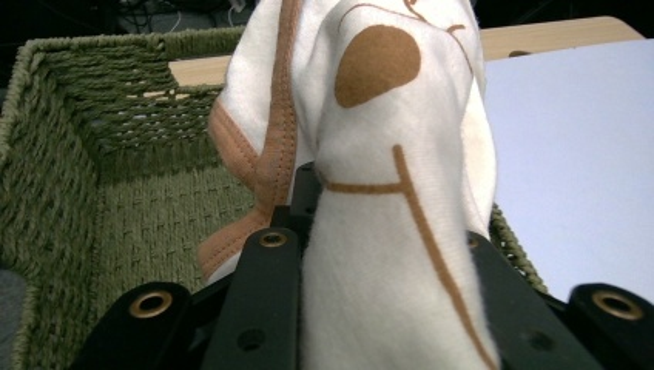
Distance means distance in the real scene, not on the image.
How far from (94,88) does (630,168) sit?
0.528 meters

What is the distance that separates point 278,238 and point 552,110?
17.58 inches

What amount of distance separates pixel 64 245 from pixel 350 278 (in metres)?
0.239

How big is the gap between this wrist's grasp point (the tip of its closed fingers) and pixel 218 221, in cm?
20.3

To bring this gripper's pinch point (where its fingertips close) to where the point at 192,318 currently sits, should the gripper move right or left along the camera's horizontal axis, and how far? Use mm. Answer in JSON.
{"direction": "left", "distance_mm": 37}

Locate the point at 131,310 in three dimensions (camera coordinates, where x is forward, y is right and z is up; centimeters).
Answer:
(6.3, -3.7, -2.4)

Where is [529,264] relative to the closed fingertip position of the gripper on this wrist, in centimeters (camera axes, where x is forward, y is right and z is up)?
(5.3, 9.2, -3.2)

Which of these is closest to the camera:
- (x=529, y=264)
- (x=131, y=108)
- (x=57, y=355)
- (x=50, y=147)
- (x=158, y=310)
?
(x=158, y=310)

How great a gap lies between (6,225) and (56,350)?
79 mm

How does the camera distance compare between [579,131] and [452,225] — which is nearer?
[452,225]

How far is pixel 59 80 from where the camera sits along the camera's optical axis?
0.245 meters

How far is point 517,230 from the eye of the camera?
12.35 inches

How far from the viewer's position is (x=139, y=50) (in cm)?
24.2

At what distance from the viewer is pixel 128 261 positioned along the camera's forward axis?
26.1 cm

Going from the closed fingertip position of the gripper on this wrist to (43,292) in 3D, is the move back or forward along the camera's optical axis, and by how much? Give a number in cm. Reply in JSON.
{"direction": "forward", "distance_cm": 7.7}

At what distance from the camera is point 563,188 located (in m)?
0.344

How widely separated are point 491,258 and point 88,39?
0.280 m

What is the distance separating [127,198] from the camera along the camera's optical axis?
290mm

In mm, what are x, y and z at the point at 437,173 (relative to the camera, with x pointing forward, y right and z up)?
(67, 22, 2)

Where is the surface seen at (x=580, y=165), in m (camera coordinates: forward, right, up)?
(0.363, 0.278, 0.021)

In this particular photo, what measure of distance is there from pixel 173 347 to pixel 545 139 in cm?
43.2

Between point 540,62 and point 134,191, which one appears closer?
point 134,191

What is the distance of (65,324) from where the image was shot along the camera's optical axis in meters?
0.207

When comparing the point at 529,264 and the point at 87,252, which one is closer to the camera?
the point at 529,264

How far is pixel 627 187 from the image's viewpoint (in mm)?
352

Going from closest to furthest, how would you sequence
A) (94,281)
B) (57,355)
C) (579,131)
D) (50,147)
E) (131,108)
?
(57,355)
(50,147)
(94,281)
(131,108)
(579,131)

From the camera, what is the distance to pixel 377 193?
0.217 ft
